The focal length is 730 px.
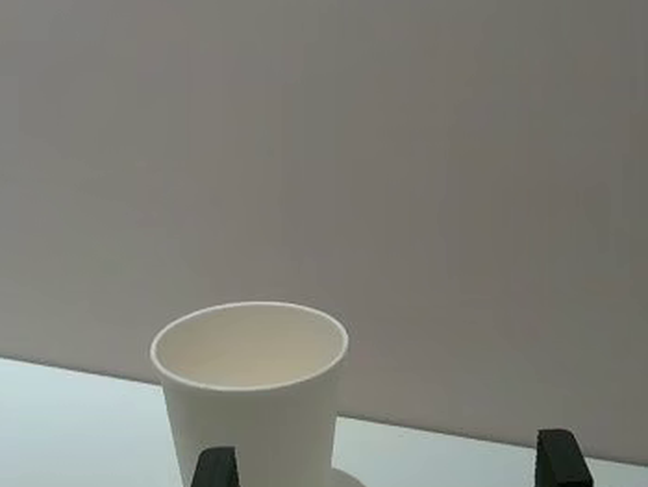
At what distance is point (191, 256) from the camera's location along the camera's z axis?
48.7cm

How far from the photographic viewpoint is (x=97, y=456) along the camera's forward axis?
0.453 metres

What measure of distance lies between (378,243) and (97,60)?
0.677ft

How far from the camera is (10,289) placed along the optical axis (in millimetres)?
554

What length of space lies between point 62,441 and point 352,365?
0.189 metres

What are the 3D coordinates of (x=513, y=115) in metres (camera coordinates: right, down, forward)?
(0.100, -0.067, 0.380)

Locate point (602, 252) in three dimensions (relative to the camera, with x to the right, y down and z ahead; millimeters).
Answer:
(153, 5, 390)

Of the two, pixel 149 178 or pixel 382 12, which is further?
pixel 149 178

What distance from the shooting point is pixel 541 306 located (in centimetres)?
41.3

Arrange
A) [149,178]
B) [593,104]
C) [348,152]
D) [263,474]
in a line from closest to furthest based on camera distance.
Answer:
1. [263,474]
2. [593,104]
3. [348,152]
4. [149,178]

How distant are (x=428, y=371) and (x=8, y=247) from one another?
1.034 feet

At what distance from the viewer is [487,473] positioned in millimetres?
426

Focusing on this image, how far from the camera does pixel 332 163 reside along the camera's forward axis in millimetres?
427

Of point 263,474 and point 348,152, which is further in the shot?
point 348,152

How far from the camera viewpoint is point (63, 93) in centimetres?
47.4

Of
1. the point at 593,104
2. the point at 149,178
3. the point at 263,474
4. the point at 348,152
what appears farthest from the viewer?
the point at 149,178

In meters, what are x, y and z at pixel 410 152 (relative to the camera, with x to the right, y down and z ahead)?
(0.049, -0.051, 0.408)

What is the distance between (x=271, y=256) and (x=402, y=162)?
0.358 ft

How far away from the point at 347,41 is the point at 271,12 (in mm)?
46

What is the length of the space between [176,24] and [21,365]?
288 millimetres

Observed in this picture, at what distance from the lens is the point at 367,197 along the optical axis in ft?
1.401

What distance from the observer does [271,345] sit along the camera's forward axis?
0.378 meters
